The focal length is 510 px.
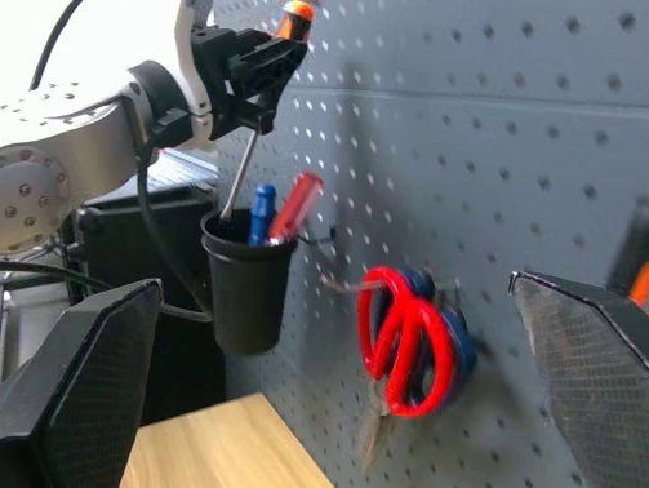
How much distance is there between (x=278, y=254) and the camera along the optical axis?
419 mm

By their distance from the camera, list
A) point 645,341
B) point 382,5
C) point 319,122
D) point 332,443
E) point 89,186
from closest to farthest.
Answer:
point 645,341 → point 89,186 → point 382,5 → point 319,122 → point 332,443

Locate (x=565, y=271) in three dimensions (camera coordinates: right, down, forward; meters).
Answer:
(0.115, 0.013, 0.250)

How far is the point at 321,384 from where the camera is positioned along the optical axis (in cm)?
49.4

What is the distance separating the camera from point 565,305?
0.294 ft

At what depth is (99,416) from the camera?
7.2 centimetres

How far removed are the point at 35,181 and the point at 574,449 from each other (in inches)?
9.66

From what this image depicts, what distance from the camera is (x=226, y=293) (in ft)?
1.391

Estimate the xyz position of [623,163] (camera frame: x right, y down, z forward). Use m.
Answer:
(0.127, -0.034, 0.224)

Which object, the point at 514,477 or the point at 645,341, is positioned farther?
the point at 514,477

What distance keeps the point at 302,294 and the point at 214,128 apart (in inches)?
9.07

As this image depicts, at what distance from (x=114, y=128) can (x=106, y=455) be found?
22.7 cm

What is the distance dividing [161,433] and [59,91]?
445 millimetres

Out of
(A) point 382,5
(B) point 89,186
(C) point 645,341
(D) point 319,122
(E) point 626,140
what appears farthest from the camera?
(D) point 319,122

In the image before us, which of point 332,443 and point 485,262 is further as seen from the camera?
point 332,443

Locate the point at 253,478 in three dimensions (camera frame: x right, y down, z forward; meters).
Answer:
(-0.073, 0.241, 0.516)

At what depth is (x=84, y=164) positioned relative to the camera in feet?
0.845

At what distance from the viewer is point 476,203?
29.3cm

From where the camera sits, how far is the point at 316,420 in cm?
51.9

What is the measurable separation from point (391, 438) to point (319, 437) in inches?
5.46

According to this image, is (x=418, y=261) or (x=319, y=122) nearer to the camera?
(x=418, y=261)

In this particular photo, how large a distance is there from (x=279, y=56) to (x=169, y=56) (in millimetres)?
79

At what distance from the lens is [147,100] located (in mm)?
276
